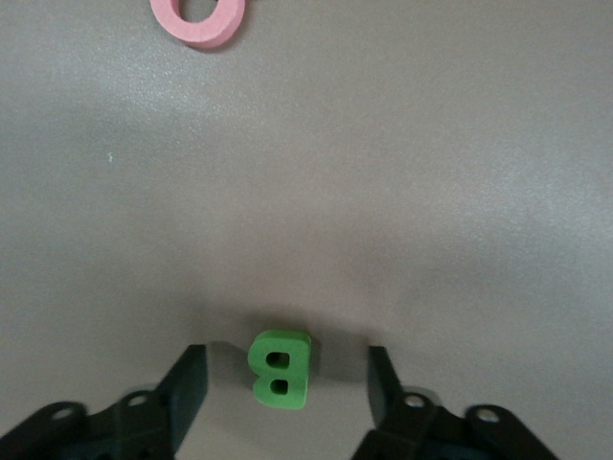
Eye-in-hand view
The side-to-side move that centers the gripper on the green letter near (280, 354) is 0.002 meters left.
To point straight at the green letter near (280, 354), the robot's hand shifts in its camera picture up.
